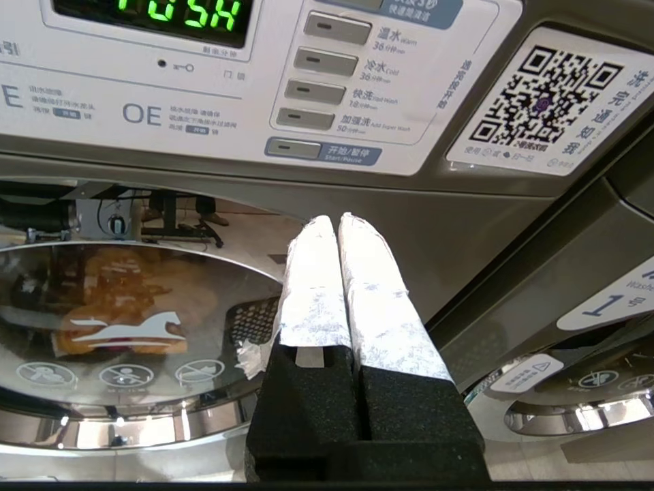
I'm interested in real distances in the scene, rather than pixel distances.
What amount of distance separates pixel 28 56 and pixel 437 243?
0.29 metres

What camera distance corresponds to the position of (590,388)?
697 millimetres

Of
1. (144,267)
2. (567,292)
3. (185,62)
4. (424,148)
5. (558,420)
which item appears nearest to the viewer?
(185,62)

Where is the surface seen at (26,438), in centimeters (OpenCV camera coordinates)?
(-36.2, 23.2, 52.2)

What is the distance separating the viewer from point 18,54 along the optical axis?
168 millimetres

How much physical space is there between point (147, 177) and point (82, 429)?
0.46 metres

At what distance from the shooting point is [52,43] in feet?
0.55

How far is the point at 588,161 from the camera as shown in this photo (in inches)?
12.12

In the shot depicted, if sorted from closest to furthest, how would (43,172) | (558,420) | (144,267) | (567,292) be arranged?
(43,172)
(144,267)
(567,292)
(558,420)

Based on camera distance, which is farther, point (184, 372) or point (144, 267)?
point (184, 372)

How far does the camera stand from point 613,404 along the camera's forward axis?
776 mm

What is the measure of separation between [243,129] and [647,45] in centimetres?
20.6

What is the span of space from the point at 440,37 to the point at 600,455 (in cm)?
134.6

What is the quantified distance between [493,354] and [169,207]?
16.77 inches

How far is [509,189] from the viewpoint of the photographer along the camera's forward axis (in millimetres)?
317

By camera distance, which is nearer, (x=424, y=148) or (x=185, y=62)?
(x=185, y=62)

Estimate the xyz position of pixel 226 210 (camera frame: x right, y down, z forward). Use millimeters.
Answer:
(-63, -22, 277)

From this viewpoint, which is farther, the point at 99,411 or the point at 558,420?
the point at 558,420

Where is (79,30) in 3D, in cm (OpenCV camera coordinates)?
(-9.4, -8.1, 16.5)

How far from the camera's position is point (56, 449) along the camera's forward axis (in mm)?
550

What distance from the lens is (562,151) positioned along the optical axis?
11.51 inches

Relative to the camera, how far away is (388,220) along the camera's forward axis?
0.32m
